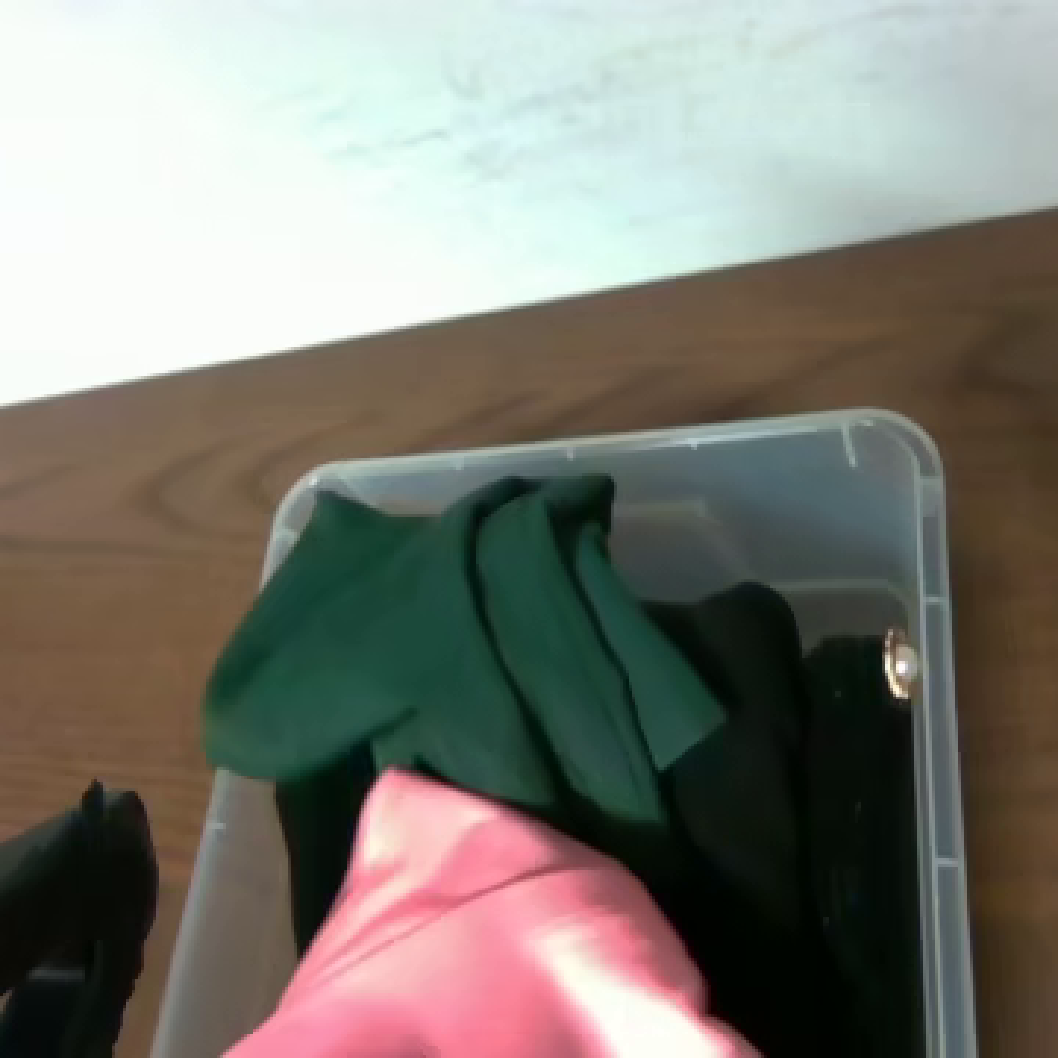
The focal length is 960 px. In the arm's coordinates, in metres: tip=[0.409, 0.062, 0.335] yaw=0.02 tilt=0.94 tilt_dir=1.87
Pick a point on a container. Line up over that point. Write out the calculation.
Container: at (783, 501)
Spot straight below the gripper: (895, 957)
Offset right in the image ≈ -0.029 m
Offset up in the image ≈ 0.179 m
Image right, in the arm's axes = (cos(yaw), sin(yaw)) = (cos(0.02), sin(0.02)) = (1.000, 0.020)
Image up, in the arm's axes = (-sin(yaw), cos(yaw)) = (-0.020, 1.000)
Move = offset right * image right + offset up * image up = -0.029 * (1.000, 0.020) + 0.179 * (-0.020, 1.000) = (-0.033, 0.178) m
Goal = tip + move = (0.409, 0.062) + (-0.033, 0.178) = (0.376, 0.240) m
Length of the move = sqrt((-0.033)^2 + 0.178^2) = 0.181 m
Already lined up (within 0.02 m)? 0.181 >= 0.02, so no
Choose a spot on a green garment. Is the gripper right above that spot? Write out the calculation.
Green garment: at (448, 642)
Spot straight below the gripper: (895, 957)
Offset right in the image ≈ -0.128 m
Offset up in the image ≈ 0.097 m
Image right, in the arm's axes = (cos(yaw), sin(yaw)) = (cos(0.02), sin(0.02)) = (1.000, 0.020)
Image up, in the arm's axes = (-sin(yaw), cos(yaw)) = (-0.020, 1.000)
Move = offset right * image right + offset up * image up = -0.128 * (1.000, 0.020) + 0.097 * (-0.020, 1.000) = (-0.130, 0.094) m
Goal = tip + move = (0.409, 0.062) + (-0.130, 0.094) = (0.279, 0.156) m
Length of the move = sqrt((-0.130)^2 + 0.094^2) = 0.160 m
Lined up (within 0.02 m)? 0.160 >= 0.02, so no
